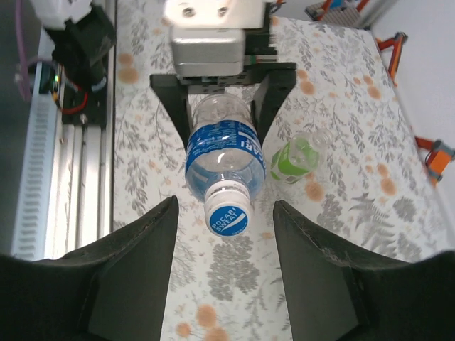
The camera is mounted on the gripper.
Query: If the photo were rotated 180 degrees, which side of the green bottle at 303,153 would the white cap at 228,205 be on, right or left?
A. right
B. left
Result: A.
Query: In a coordinate system for this image where y increases upward, would the green bottle at 303,153 get a higher y value than the white cap at 228,205?
A. no
B. yes
Result: B.
